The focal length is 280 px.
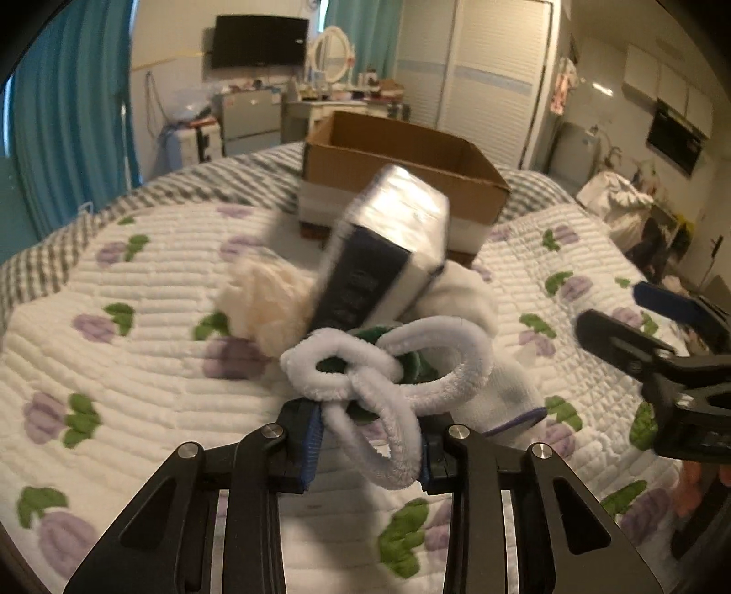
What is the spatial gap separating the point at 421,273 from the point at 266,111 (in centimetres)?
183.3

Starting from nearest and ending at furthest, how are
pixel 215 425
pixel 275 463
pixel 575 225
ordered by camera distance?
pixel 275 463 < pixel 215 425 < pixel 575 225

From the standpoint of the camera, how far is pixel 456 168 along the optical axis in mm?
393

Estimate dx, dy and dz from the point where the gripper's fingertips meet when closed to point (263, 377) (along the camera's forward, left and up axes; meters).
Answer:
(0.049, 0.067, -0.012)

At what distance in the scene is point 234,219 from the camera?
0.932 feet

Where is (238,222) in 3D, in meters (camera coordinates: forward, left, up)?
(0.282, 0.138, 0.095)

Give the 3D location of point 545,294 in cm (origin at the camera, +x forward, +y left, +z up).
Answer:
(30.0, -22.8, 1.7)

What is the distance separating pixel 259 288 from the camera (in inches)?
6.25

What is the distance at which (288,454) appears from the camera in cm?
7.0

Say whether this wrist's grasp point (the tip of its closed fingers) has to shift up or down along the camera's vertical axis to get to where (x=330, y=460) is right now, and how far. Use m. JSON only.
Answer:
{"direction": "down", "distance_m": 0.052}

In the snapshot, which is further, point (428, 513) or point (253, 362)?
point (253, 362)

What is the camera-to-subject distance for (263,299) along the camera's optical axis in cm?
15.9

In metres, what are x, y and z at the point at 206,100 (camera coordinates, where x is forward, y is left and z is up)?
(1.116, 0.905, 1.201)

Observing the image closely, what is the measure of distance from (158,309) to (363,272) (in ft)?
0.618

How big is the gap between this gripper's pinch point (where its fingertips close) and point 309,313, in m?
0.059

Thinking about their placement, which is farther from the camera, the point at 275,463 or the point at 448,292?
the point at 448,292

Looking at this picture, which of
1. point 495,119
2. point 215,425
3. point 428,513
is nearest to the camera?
point 428,513

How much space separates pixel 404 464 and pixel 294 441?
3.3cm

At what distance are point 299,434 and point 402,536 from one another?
3.85 inches

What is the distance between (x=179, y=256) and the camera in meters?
0.231

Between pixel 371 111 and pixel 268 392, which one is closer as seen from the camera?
pixel 268 392

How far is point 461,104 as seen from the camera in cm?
175.9

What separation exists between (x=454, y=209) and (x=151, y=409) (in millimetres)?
312

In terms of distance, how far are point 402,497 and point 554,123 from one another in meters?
2.947

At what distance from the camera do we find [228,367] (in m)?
0.178

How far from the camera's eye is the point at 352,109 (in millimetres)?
1679

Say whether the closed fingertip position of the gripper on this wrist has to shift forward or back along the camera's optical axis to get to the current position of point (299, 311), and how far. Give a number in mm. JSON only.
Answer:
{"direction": "forward", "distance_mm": 35}
